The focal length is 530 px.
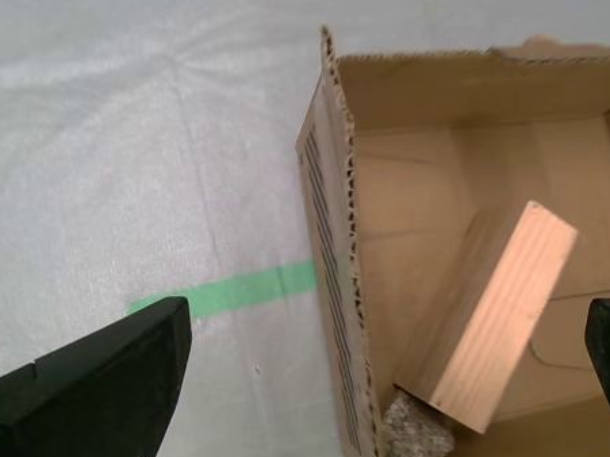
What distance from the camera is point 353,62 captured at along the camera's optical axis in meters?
0.246

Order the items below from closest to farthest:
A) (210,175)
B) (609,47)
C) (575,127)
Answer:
(609,47), (210,175), (575,127)

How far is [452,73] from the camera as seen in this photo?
26.9cm

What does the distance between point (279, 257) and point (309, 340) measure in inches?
2.10

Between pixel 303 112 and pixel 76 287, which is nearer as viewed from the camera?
pixel 76 287

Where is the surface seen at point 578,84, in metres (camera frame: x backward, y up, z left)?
(-0.302, 0.084, -0.159)

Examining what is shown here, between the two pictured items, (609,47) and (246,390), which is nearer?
(609,47)

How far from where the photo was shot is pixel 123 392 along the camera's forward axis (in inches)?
3.20

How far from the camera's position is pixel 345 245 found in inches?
7.23

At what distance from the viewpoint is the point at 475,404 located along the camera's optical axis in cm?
26.6

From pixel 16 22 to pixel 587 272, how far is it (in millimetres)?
399

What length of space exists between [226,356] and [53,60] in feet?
0.690

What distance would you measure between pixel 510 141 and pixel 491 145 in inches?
0.58

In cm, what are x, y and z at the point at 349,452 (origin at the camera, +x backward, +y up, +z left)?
(-28.8, -12.2, -2.4)

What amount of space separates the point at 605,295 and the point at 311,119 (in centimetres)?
23.5

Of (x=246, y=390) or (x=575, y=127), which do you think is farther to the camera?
(x=575, y=127)

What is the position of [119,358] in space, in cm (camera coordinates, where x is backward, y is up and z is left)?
(-8.0, -1.9, 2.7)

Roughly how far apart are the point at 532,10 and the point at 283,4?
18.5cm

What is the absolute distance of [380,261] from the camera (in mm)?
331

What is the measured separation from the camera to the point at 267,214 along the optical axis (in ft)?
1.100

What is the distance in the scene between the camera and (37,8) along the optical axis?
0.341 meters

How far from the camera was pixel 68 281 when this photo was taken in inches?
12.38

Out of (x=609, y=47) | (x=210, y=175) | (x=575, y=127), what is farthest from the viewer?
(x=575, y=127)
